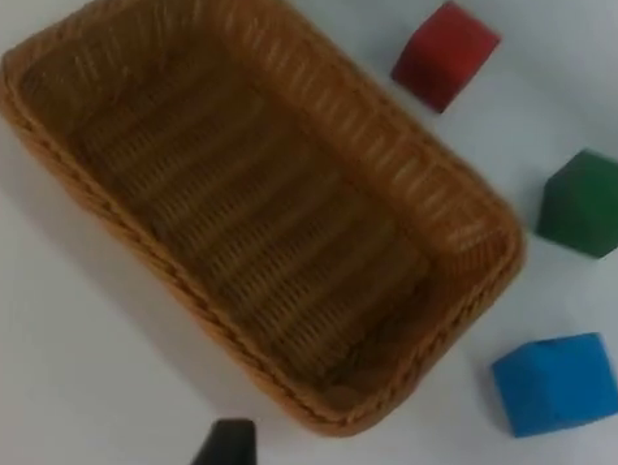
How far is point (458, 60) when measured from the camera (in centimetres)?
55.9

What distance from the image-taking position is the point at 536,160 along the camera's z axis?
1.973 ft

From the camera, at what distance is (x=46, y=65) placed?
468mm

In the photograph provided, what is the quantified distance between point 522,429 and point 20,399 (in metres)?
0.298

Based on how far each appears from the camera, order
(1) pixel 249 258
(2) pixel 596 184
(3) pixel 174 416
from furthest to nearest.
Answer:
(2) pixel 596 184, (1) pixel 249 258, (3) pixel 174 416

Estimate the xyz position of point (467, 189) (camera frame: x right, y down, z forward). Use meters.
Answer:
(0.098, -0.026, 0.498)

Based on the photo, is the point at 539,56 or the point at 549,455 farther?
the point at 539,56

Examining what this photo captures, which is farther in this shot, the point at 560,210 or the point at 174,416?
the point at 560,210

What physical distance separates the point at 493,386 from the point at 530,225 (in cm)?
12.5

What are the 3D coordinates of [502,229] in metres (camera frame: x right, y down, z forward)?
(0.118, -0.001, 0.492)

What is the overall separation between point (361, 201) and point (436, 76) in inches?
4.36

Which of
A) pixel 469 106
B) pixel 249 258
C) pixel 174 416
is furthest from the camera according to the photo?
pixel 469 106

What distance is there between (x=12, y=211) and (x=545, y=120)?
393 mm

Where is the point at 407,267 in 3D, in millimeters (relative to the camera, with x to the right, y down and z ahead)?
(64, 23, 521)

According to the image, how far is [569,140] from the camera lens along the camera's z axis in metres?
0.617

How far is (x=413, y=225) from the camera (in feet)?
1.746

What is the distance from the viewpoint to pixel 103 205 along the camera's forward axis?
0.432m

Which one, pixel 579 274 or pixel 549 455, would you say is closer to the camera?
pixel 549 455

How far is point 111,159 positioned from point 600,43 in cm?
41.2

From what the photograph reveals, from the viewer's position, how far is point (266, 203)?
51.8cm

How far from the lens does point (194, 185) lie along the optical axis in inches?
20.13

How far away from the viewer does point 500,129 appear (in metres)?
0.606

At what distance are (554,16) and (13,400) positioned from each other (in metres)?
0.510
